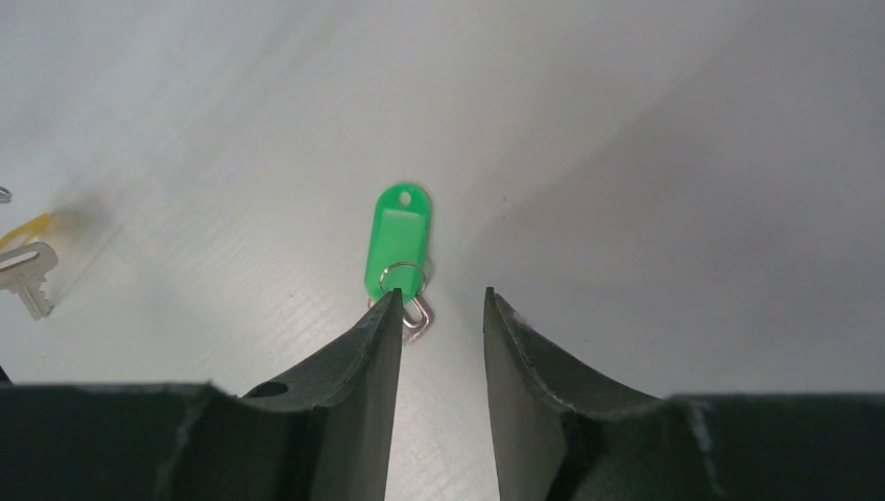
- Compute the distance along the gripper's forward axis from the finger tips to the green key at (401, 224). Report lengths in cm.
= 4.0
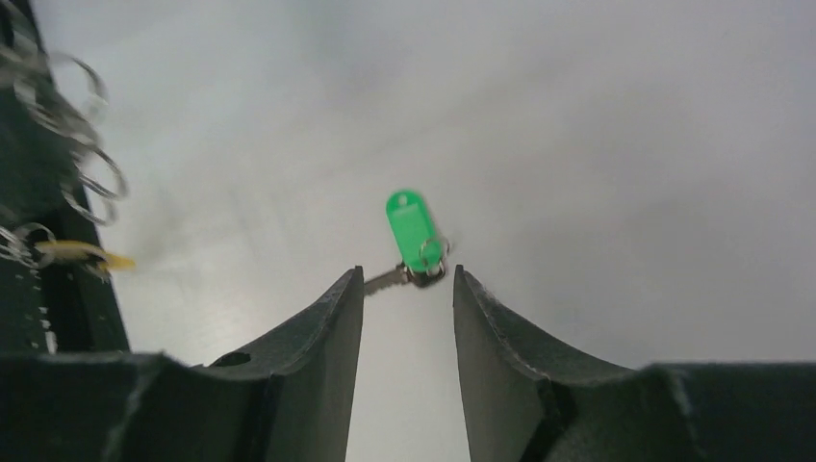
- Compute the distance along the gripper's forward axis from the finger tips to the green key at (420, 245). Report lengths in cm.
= 6.0
